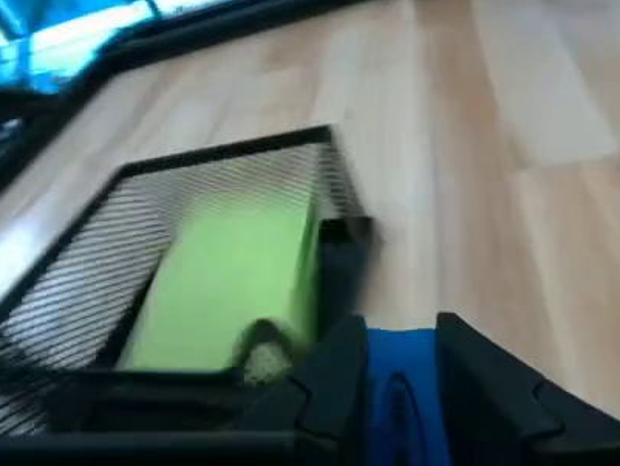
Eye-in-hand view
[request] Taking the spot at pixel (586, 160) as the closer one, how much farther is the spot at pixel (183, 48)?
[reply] Approximately 0.352 m.
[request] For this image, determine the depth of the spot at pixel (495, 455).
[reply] Approximately 0.063 m.
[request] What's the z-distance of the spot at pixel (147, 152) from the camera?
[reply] Approximately 0.383 m.
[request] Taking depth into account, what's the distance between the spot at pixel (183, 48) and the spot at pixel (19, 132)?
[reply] Approximately 0.189 m.
